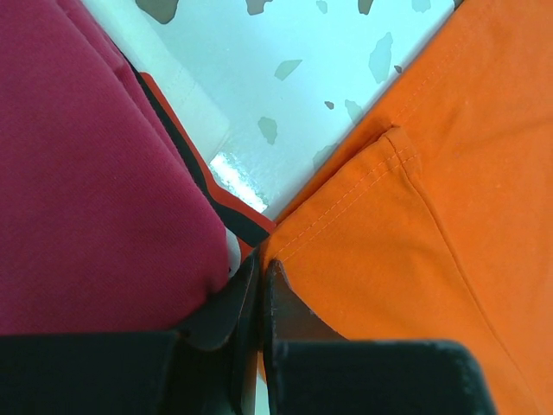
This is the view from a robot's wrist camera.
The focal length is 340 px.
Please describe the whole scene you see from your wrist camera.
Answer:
I see a piece of orange fabric with stitched seams on the right and a maroon fabric with a black and red striped edge on the left. They lie on a shiny pale surface with scattered grey and greenish speckles. My black gripper is at the bottom, where the two fabrics come close together.
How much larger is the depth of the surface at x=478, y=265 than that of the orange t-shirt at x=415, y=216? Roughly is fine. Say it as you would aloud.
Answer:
Twenty-seven millimetres.
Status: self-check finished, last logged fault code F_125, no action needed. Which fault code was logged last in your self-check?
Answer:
The last logged fault code was F_125.
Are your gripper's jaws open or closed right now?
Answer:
My gripper's jaws are closed.
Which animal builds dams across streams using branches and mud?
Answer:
The beaver.
